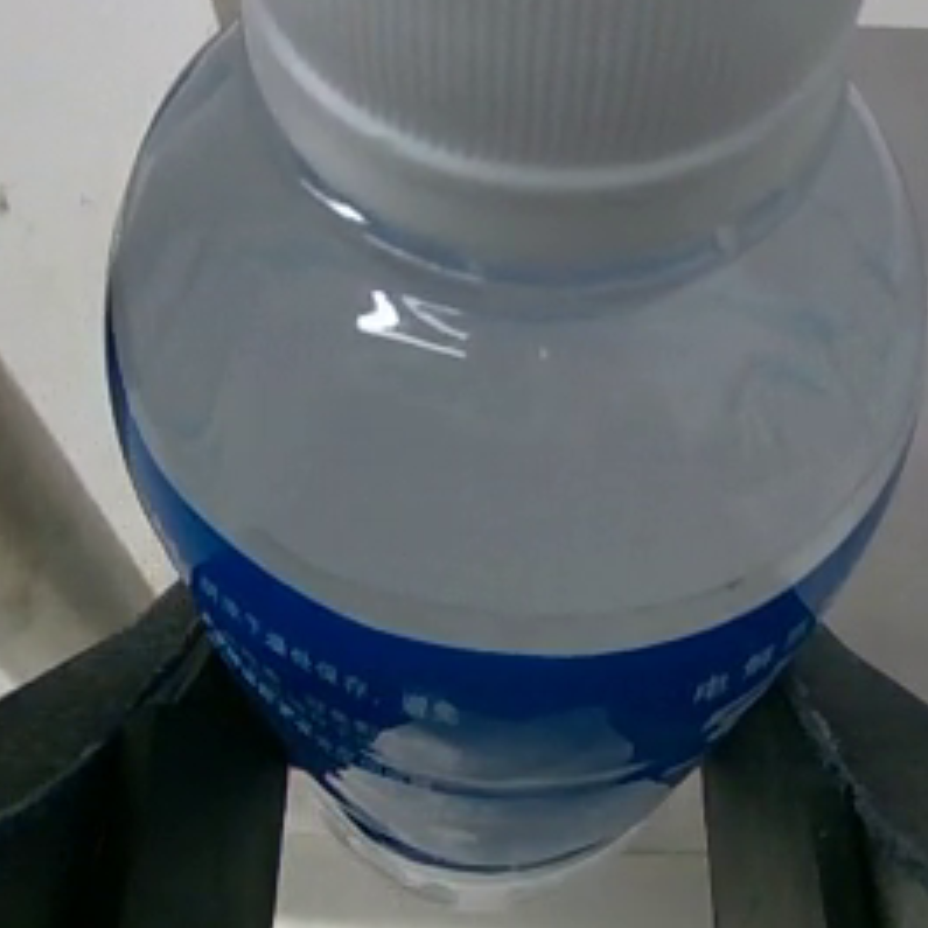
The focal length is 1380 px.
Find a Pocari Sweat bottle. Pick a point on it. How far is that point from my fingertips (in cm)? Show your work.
Where the fingertips would meet: pixel (511, 561), depth ~ 14.9 cm
Pocari Sweat bottle: pixel (520, 302), depth ~ 7.5 cm
Ahead = object depth - fingertip depth = 7.5 - 14.9 = -7.4 cm
Right of the fingertips ~ 0.3 cm
Down from the fingertips ~ -2.3 cm
Total distance = sqrt(ahead**2 + right**2 + down**2) = sqrt((-7.4)**2 + 0.3**2 + (-2.3)**2) = 7.8 cm
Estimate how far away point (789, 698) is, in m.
0.098
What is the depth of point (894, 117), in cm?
31.9
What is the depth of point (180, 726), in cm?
9.4
